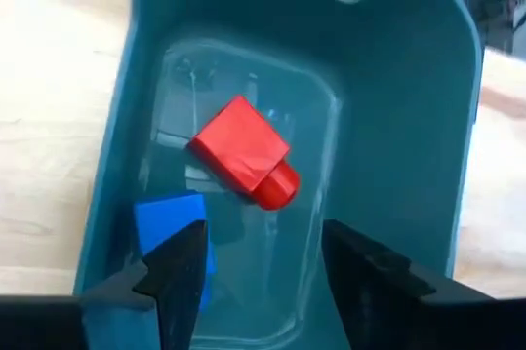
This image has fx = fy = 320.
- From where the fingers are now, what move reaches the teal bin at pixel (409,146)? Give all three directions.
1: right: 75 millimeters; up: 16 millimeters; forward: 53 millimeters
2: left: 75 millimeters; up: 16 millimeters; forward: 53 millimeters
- 1
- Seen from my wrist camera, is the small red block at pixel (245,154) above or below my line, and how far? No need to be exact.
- up: 13 millimeters
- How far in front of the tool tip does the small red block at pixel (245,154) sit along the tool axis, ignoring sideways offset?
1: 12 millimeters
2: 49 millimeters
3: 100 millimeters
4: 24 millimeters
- 2
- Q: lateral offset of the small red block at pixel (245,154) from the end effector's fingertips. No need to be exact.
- left: 6 millimeters
